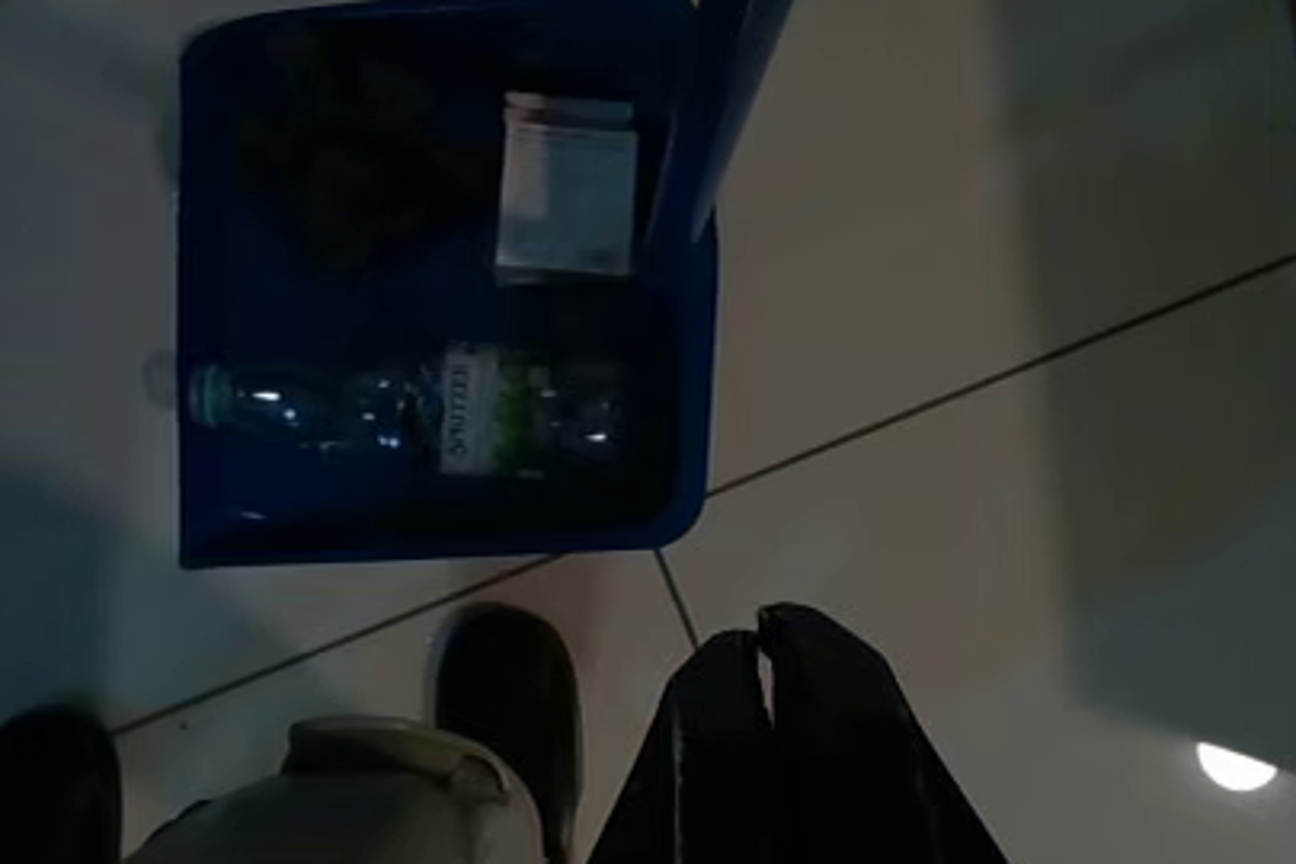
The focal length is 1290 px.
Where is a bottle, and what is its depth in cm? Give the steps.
Pixel: (478, 408)
Opposite edges: (186, 398), (621, 415)
Apparent span = sqrt((621 - 186)**2 + (415 - 398)**2) = 435 px
True span ~ 20.3 cm
Distance = focal length * true span / apparent span = 1290 * 20.3 / 435 = 60.2 cm
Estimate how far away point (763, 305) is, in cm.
66.6
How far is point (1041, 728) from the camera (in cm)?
66.9
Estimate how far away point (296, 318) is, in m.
0.65
